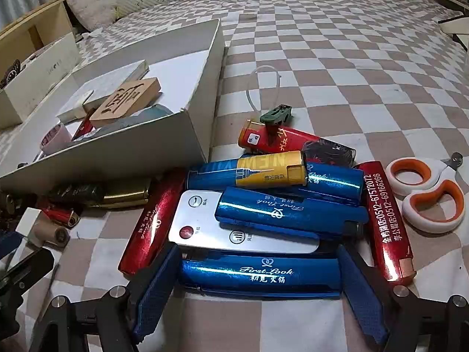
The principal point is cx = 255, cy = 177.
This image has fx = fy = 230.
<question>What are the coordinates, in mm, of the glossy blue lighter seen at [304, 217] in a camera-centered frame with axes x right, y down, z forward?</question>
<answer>(23, 17, 113)</answer>
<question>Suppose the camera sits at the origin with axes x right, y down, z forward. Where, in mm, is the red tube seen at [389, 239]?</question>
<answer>(65, 28, 98)</answer>
